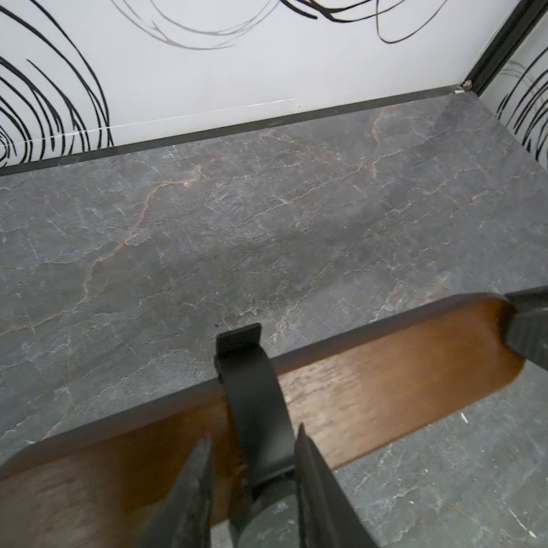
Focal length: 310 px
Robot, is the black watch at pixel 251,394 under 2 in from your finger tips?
Yes
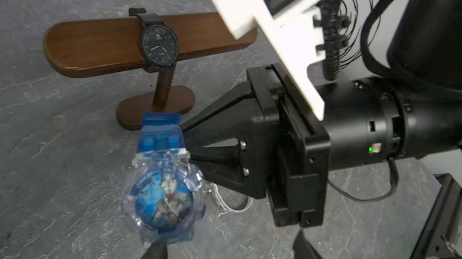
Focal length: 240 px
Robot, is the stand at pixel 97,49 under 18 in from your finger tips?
Yes
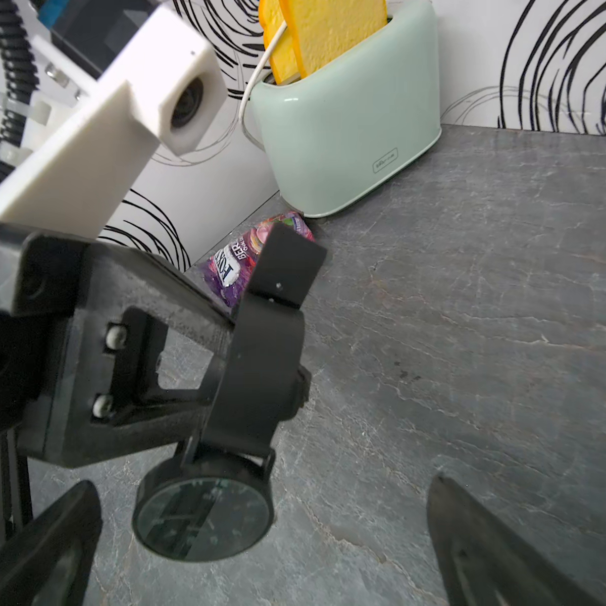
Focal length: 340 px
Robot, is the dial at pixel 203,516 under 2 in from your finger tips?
Yes
